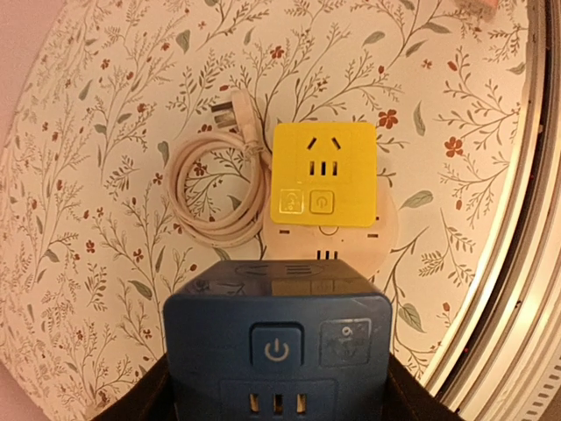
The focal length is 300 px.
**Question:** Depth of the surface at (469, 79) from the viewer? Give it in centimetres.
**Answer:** about 22.0 centimetres

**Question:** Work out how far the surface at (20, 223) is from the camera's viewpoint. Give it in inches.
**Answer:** about 13.9 inches

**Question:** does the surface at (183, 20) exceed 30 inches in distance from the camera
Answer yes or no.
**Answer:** no

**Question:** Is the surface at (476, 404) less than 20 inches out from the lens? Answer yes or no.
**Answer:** yes

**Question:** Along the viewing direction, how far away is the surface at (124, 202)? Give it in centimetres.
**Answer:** about 29.7 centimetres

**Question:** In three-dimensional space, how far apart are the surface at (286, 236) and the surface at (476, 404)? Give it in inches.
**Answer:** about 10.0 inches

